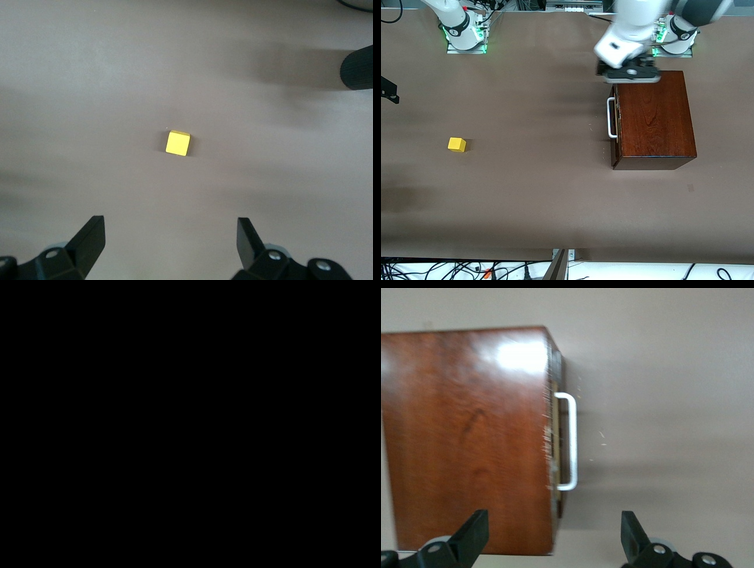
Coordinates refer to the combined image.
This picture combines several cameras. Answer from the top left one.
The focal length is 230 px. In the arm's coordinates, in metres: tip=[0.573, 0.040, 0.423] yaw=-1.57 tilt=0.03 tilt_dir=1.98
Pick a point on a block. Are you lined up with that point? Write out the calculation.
Block: pixel (177, 144)
Where the gripper would land: (186, 146)
Offset right in the image ≈ -0.019 m
Offset up in the image ≈ 0.004 m
Image right, in the arm's axes = (cos(yaw), sin(yaw)) = (cos(-1.57), sin(-1.57)) = (0.001, -1.000)
Image up, in the arm's axes = (-sin(yaw), cos(yaw)) = (1.000, 0.001)
Move = offset right · image right + offset up · image up = -0.019 · (0.001, -1.000) + 0.004 · (1.000, 0.001) = (0.004, 0.019) m
New position = tip + move = (0.573, 0.040) + (0.004, 0.019) = (0.577, 0.059) m
Length of the move = √(0.004² + 0.019²) = 0.019 m
Lined up (within 0.02 m)? 0.019 < 0.02, so yes
